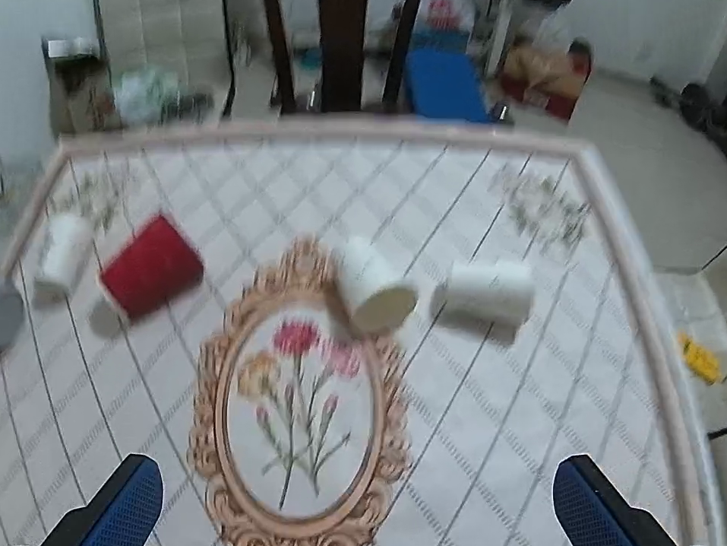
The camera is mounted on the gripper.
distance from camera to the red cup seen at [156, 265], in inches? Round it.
18 in
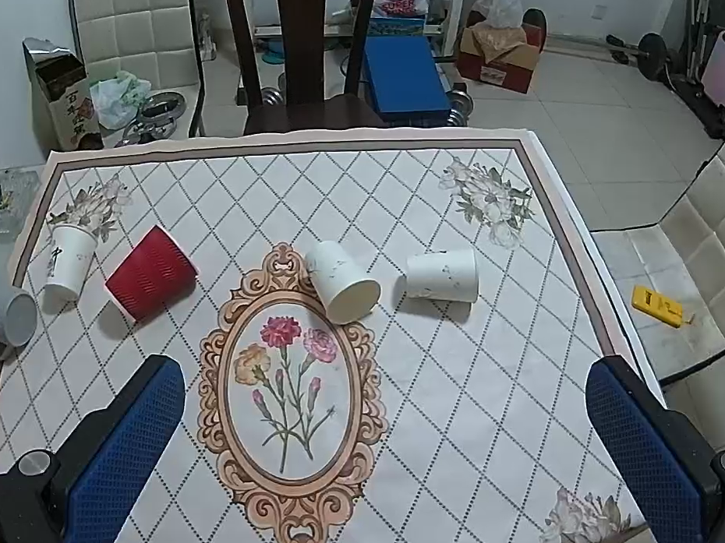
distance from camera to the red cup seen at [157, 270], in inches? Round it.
21 in
